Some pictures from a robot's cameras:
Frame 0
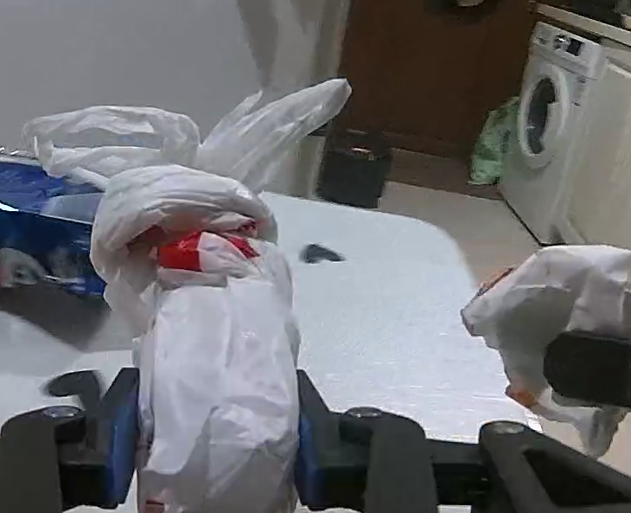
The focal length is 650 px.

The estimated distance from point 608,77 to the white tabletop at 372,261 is 2.050 m.
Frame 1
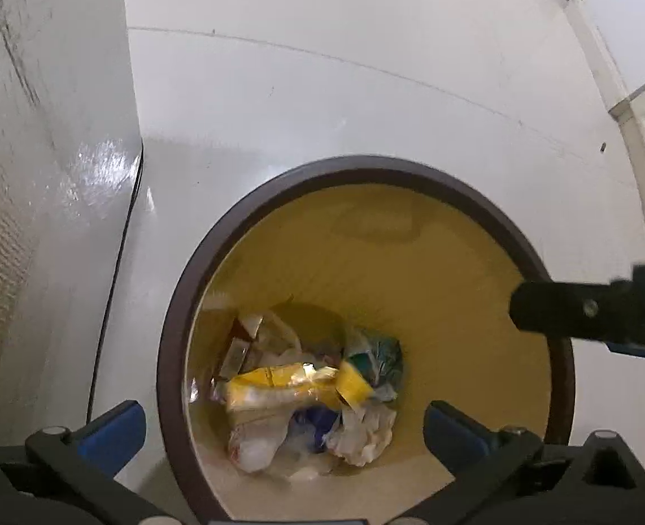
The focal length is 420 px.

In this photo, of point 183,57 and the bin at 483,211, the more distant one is point 183,57.
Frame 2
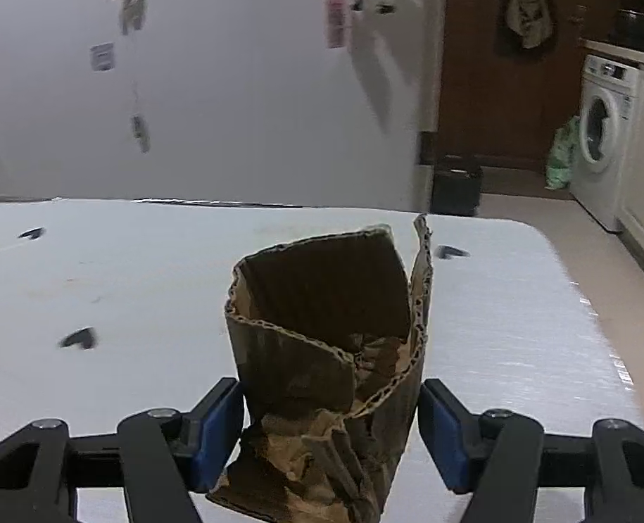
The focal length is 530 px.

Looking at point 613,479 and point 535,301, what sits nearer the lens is point 613,479.
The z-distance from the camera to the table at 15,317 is 0.362 m.
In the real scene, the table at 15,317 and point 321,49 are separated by 0.783 m, point to point.
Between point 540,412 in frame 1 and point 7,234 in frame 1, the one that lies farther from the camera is point 540,412 in frame 1.
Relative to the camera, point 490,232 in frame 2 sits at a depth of 0.495 m.
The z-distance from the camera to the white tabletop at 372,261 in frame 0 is 0.420 m.
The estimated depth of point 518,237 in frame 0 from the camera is 2.566 m.
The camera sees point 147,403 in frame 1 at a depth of 0.393 m.
